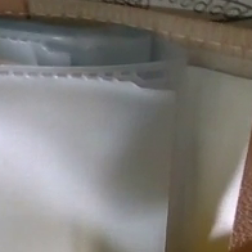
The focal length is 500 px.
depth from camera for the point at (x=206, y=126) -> 79 millimetres
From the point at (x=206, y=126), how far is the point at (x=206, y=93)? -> 5 millimetres
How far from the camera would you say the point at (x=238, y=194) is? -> 77 millimetres
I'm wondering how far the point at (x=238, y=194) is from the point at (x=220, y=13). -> 27 millimetres
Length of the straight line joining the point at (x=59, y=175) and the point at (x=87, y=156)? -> 7 millimetres
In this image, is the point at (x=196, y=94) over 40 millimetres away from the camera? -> Yes
